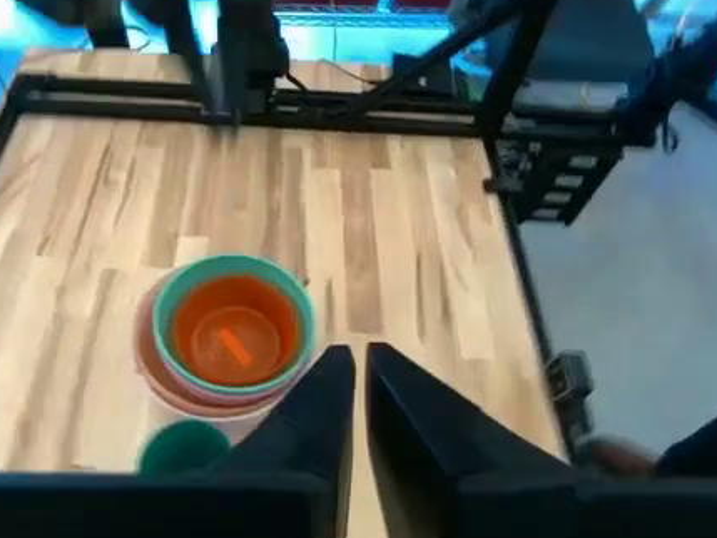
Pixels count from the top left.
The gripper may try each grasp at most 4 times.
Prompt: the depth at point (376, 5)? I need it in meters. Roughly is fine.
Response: 2.3 m.

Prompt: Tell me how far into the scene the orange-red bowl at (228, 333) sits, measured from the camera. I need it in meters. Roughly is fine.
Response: 0.6 m.

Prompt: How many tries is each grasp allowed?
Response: Each grasp is allowed at most 4 tries.

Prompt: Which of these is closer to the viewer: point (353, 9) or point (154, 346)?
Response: Point (154, 346).

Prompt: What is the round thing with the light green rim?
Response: It looks like a bowl.

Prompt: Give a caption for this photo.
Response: A gripper's view of colorful round containers on a striped wooden table.

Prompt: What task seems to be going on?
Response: It looks like a tabletop task of stacking or nesting containers.

